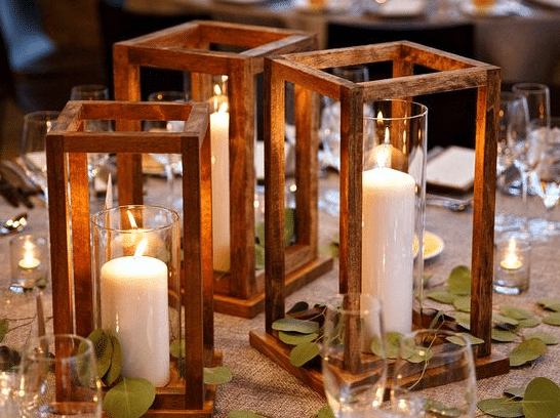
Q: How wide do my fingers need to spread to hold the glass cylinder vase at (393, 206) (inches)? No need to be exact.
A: The glass cylinder vase at (393, 206): about 3 inches.
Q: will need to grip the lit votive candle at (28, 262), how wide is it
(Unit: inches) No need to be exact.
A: 2 inches wide.
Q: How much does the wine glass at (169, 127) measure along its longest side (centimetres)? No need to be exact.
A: It measures roughly 19 centimetres.
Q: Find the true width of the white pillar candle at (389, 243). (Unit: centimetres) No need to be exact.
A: Somewhere near 6 centimetres.
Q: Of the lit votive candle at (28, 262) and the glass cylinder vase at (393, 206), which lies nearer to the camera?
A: The closer one is the glass cylinder vase.
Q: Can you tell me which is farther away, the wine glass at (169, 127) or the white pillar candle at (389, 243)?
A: That would be the wine glass.
